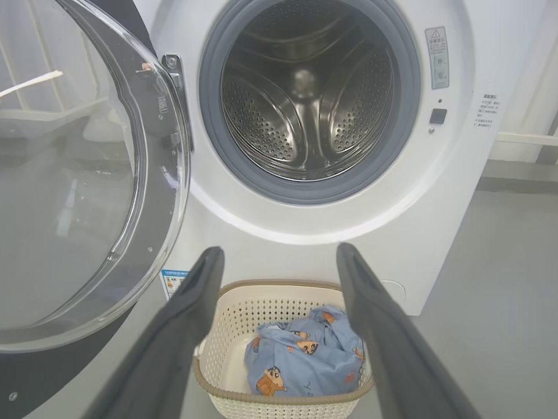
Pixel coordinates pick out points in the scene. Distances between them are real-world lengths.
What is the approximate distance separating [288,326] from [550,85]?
4.957 feet

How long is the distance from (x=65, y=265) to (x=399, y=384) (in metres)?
0.316

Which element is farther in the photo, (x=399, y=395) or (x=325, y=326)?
(x=325, y=326)

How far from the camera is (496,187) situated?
125.0cm

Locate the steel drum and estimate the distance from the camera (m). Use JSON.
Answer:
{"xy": [308, 105], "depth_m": 0.470}

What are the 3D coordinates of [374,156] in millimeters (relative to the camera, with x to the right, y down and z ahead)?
(159, -88, 477)

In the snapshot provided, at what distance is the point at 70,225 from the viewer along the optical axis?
0.285 metres

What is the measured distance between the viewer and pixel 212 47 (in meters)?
0.391

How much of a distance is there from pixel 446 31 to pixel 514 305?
2.263 feet

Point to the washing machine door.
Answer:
(32, 204)

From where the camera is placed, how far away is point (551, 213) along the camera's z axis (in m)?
1.089

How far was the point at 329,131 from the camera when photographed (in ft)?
1.598

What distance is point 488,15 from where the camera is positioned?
341 mm

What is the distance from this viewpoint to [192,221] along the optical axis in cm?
52.5

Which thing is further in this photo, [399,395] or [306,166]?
[306,166]

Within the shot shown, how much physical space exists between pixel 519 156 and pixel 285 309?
60.39 inches

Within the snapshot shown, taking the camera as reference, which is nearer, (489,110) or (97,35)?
(97,35)

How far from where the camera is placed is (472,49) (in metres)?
0.366

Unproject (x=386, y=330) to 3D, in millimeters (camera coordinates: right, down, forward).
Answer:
(26, 29, 69)
